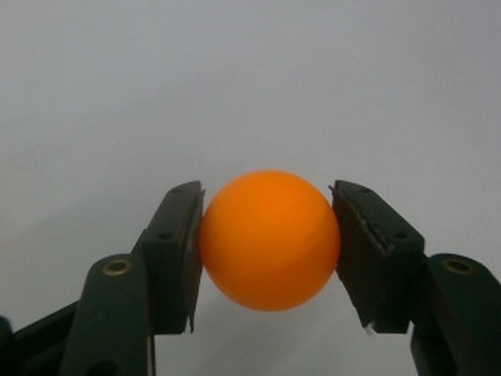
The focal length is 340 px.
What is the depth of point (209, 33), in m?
0.252
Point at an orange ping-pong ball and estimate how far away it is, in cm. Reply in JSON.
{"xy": [270, 240], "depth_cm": 8.1}
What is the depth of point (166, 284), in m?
0.074
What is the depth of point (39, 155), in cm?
18.3
